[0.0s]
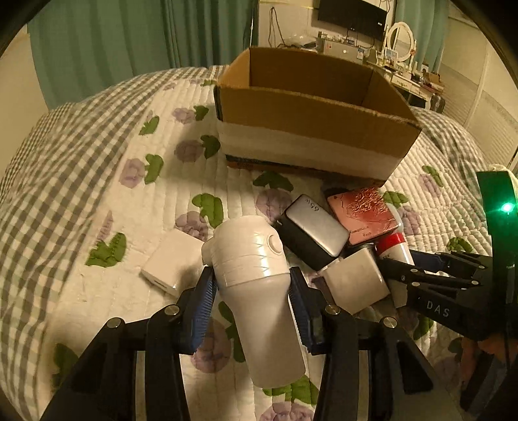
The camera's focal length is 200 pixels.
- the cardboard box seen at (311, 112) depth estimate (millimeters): 154
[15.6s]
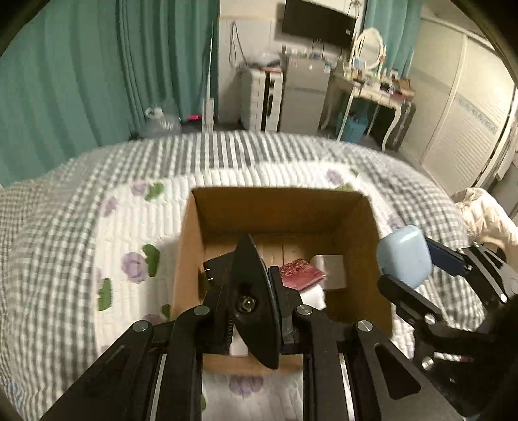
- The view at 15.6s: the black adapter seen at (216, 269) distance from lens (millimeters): 228
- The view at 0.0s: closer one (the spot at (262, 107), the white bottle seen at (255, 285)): white bottle seen at (255, 285)
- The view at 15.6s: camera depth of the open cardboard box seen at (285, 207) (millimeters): 247
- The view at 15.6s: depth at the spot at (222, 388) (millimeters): 172
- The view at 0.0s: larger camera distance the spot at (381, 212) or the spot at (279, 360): spot at (381, 212)
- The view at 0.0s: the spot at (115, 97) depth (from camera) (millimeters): 248
